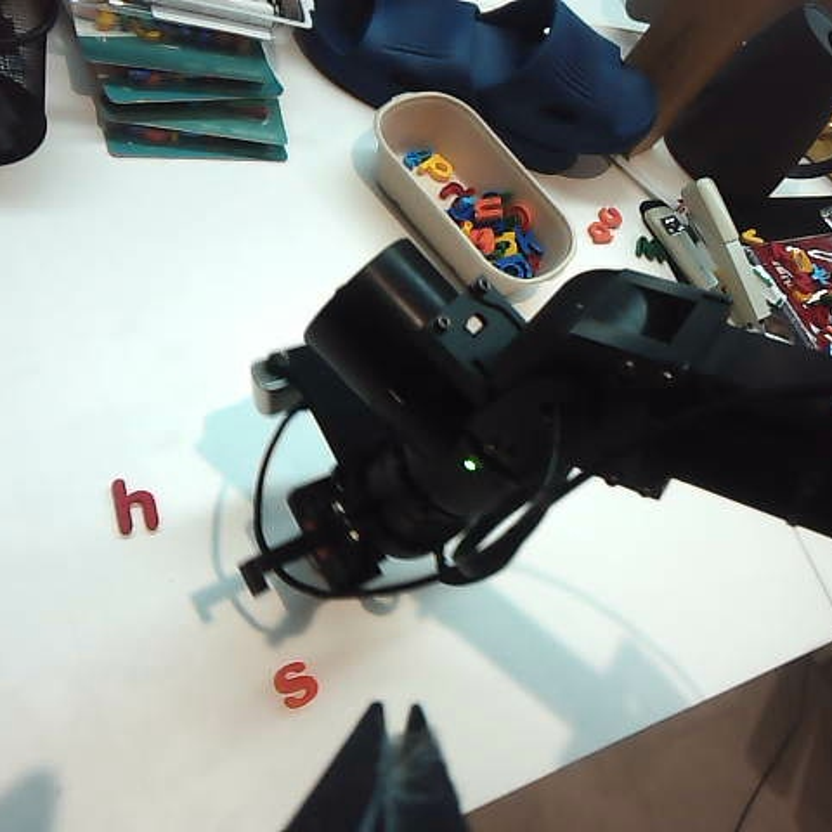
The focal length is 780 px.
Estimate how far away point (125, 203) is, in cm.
53.5
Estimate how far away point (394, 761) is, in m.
0.093
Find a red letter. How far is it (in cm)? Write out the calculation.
Position in the image: (288, 676)
Edges: (284, 665), (307, 702)
Apparent span = √((307 - 284)² + (702 - 665)²) = 44 px
Physical span ≈ 2.4 cm
Depth = focal length × physical span / apparent span = 780 × 2.4 / 44 = 42.5 cm
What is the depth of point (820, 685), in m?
1.513
